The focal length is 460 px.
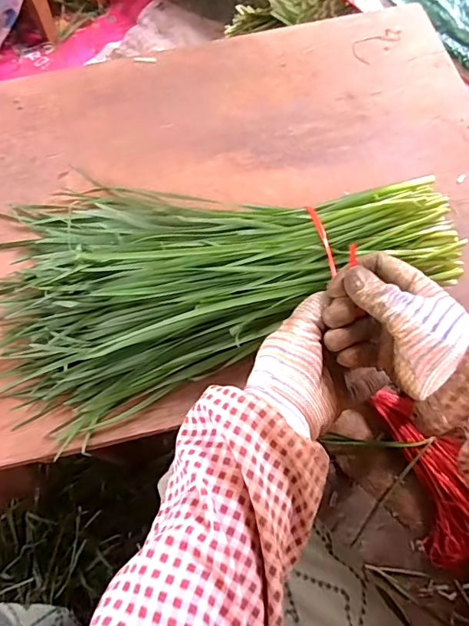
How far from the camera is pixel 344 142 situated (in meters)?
0.525

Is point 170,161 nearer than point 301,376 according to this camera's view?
No

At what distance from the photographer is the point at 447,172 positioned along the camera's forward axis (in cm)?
49.9

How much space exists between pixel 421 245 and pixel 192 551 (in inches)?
11.30

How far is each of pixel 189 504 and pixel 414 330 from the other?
177mm

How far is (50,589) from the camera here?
2.137 ft

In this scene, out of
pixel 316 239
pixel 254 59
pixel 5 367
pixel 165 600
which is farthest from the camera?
pixel 254 59

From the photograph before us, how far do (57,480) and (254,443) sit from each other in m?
0.612

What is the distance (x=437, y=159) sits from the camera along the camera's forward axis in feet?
1.653

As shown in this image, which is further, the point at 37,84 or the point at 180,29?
the point at 180,29

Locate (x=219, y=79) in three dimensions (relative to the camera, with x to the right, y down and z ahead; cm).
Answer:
(-1.8, -29.6, 57.6)

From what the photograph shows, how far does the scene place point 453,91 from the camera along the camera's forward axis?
0.538 m

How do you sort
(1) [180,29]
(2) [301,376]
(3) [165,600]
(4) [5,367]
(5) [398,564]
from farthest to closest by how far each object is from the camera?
(1) [180,29], (5) [398,564], (4) [5,367], (2) [301,376], (3) [165,600]

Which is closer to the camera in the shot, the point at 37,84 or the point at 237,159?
the point at 237,159

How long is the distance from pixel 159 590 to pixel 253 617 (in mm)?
57

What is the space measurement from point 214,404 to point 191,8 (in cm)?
127.9

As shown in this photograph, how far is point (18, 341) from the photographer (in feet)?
1.494

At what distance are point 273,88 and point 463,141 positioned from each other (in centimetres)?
23.6

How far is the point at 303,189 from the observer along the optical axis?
0.503m

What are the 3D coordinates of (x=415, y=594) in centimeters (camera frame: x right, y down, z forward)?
(28.3, 43.9, 71.5)

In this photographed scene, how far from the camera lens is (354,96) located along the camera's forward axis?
0.548 metres

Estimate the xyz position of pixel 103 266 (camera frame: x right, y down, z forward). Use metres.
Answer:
(-0.121, -0.044, 0.434)

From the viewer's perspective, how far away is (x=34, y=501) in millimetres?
689
